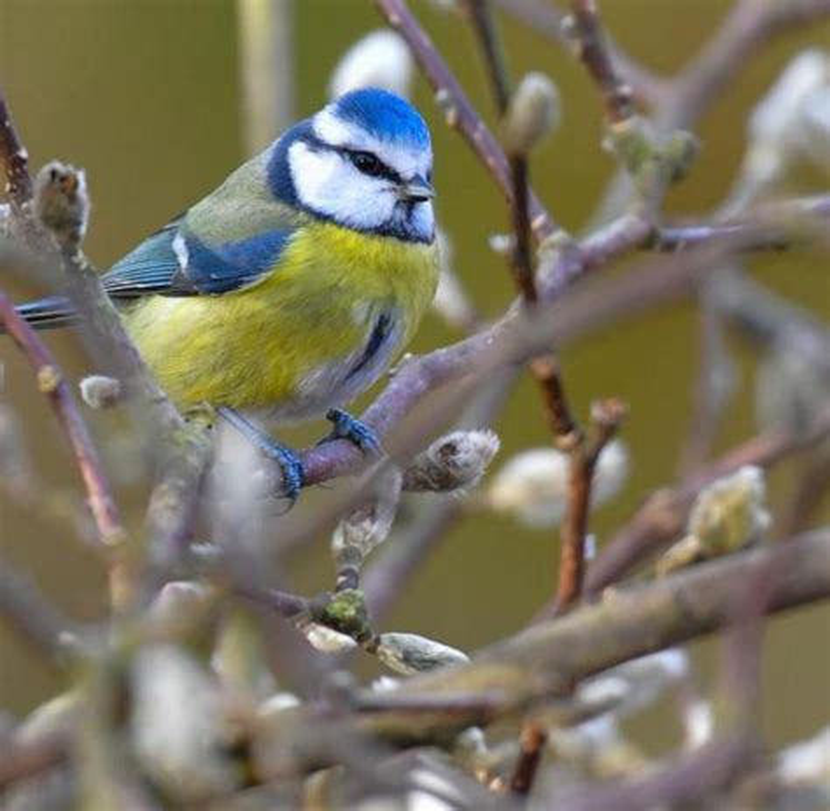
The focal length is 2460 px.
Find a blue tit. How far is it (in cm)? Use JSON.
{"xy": [289, 275], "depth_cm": 46.9}
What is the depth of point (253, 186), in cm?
49.6
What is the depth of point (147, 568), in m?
0.261
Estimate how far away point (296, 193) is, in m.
0.491
